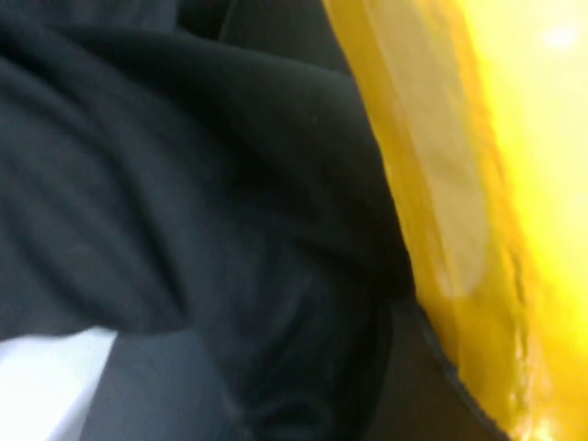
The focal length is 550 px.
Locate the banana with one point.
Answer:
(478,184)

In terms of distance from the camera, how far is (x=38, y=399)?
0.481m

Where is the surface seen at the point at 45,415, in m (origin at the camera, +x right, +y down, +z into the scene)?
(-0.210, 0.161, 0.480)

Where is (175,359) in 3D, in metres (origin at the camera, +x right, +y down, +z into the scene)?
(-0.086, 0.099, 0.418)

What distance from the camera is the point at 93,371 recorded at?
45.4 centimetres

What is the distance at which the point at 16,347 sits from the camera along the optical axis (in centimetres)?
48.2

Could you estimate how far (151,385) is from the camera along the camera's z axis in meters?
0.430

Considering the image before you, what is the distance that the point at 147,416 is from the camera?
1.429 ft

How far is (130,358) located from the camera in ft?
1.426

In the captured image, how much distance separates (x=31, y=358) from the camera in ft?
1.566

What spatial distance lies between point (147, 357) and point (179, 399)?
0.040 m

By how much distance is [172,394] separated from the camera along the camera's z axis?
42.4cm
